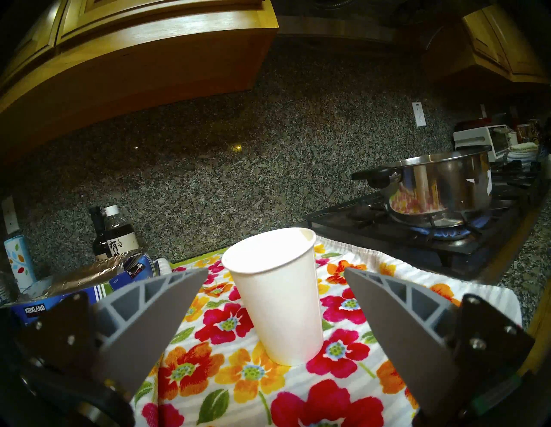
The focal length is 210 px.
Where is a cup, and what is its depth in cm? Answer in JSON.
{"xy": [265, 258], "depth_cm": 21.4}
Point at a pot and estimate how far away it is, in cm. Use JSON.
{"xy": [442, 189], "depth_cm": 27.6}
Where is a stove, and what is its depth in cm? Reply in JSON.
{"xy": [460, 251], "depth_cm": 22.0}
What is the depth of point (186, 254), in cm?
61.5
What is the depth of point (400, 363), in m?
0.066
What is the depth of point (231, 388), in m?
0.161
